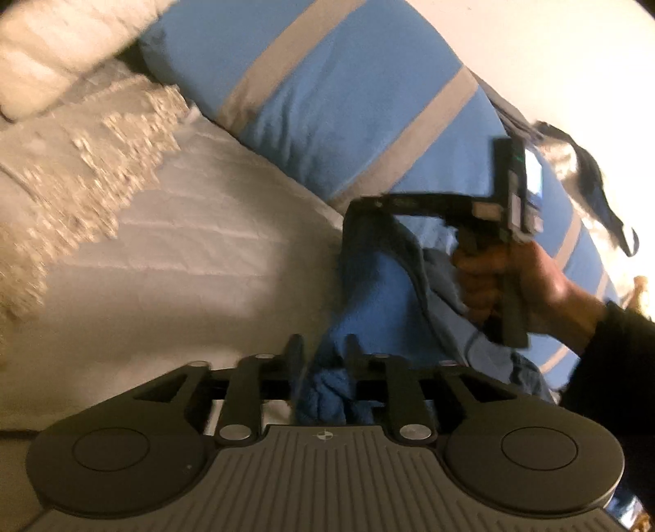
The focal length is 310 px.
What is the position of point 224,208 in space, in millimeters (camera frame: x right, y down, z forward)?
(-91, -58, 253)

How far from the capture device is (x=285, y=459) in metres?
0.052

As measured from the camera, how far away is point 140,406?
0.062 meters

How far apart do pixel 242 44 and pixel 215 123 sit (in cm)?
10.7

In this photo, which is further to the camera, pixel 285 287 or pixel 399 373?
pixel 285 287

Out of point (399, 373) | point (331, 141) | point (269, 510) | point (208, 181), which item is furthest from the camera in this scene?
point (331, 141)

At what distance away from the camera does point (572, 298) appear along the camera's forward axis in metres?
0.196

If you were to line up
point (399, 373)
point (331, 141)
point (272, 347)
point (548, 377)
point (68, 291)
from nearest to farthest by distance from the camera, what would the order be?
point (399, 373), point (68, 291), point (272, 347), point (331, 141), point (548, 377)

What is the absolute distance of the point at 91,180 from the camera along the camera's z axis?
155 mm

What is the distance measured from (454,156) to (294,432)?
398 millimetres

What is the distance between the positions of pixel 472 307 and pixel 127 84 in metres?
0.434

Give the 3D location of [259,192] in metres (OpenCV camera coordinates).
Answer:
(-0.071, -0.085, 0.306)

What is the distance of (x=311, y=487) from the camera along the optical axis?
45 millimetres

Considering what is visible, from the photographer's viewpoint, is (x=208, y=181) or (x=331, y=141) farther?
(x=331, y=141)

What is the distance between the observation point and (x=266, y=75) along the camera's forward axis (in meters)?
0.282

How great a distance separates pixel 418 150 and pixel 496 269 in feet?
0.643

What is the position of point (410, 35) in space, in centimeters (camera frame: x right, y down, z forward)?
(10.5, -29.7, 28.0)

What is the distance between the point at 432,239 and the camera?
1.321 ft

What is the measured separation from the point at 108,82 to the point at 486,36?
2.571ft

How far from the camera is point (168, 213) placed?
0.667ft

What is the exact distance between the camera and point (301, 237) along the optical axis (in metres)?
0.306

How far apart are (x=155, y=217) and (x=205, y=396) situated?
0.161 metres
